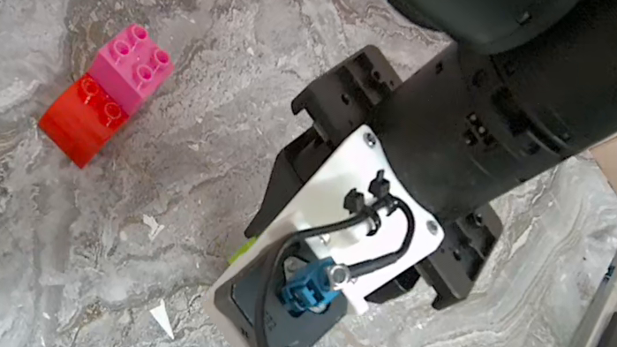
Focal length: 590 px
Question: The pink brick seen at <129, 67> width? In centimetres, please. Digits only.
Answer: 3.6

Question: How far away from the viewer does the pink brick seen at <129, 67> sit? In centimetres, please. Digits only.
Answer: 30.5

